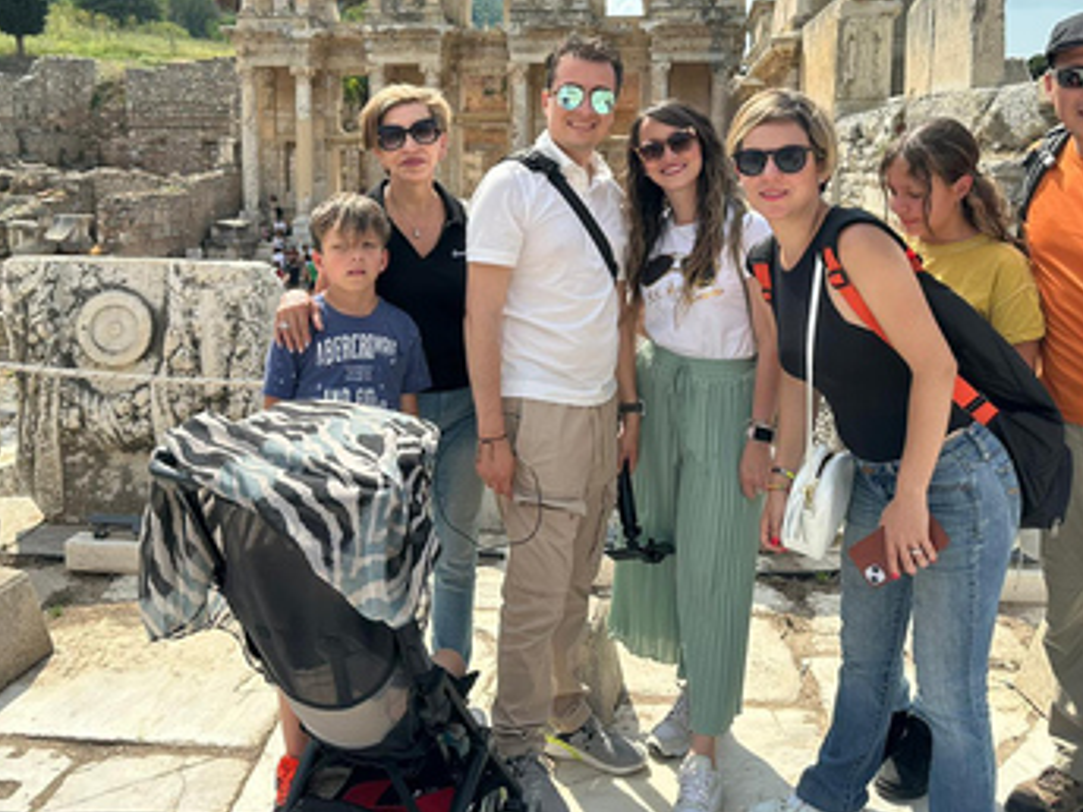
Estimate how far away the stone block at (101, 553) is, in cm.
409.8
